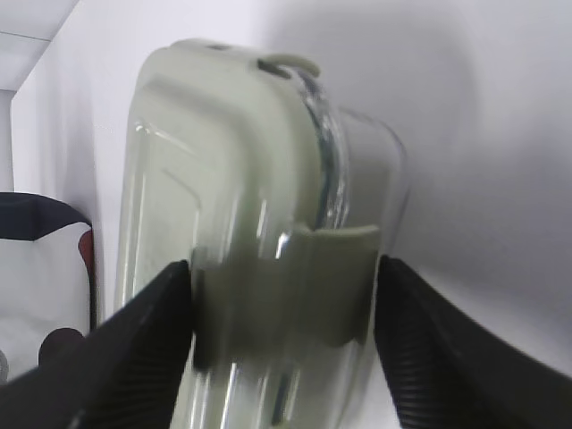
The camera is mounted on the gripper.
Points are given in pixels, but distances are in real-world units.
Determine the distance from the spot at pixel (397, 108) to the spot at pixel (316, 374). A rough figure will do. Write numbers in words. Nine centimetres.
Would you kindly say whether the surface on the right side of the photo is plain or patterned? Plain, with no clear pattern
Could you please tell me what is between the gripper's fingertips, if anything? A pale green, box-like object
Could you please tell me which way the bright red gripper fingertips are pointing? The fingertips are black, not red; they point upward.
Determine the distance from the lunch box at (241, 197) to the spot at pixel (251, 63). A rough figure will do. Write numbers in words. Three centimetres.
